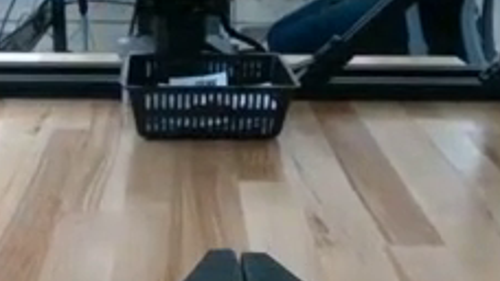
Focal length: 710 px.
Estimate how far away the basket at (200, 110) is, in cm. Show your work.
True span ≈ 15.4 cm
Opposite edges: (128, 98), (290, 94)
Span in the image = √((290 - 128)² + (98 - 94)²) = 162 px
Distance = focal length · true span / span in the image = 710 · 15.4 / 162 = 67.5 cm
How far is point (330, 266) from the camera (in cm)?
46.3
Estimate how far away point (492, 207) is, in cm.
54.8
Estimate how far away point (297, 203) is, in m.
0.553
